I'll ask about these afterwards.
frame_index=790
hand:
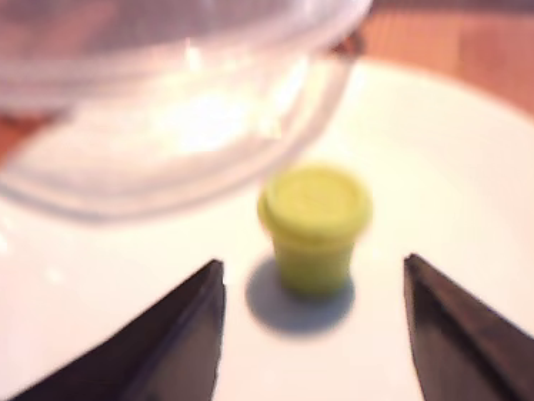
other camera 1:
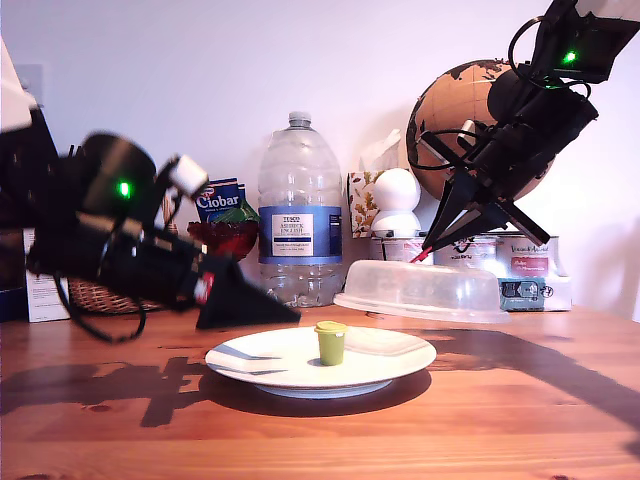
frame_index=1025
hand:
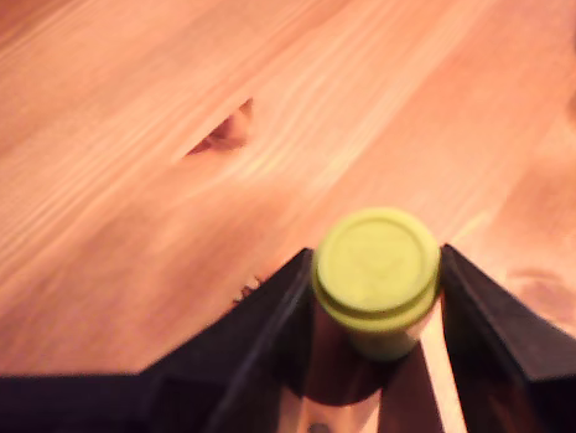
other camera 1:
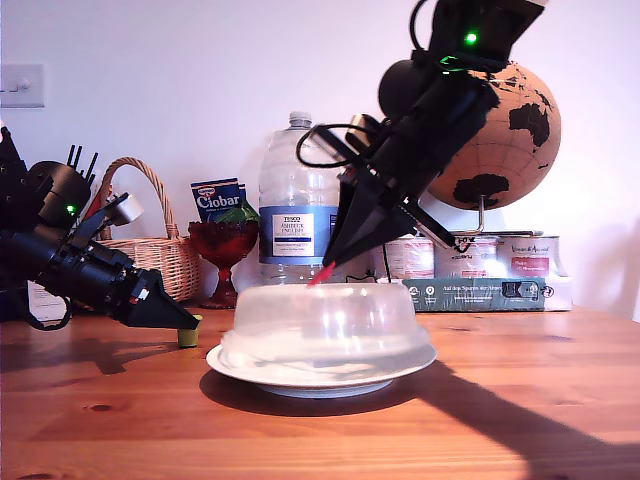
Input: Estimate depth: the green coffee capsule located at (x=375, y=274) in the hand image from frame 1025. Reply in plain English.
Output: Seen from the camera, the green coffee capsule located at (x=375, y=274) in the hand image from frame 1025 lies at a depth of 12 centimetres.
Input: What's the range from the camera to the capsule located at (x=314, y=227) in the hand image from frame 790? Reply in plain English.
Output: The depth at the capsule located at (x=314, y=227) in the hand image from frame 790 is 16 centimetres.
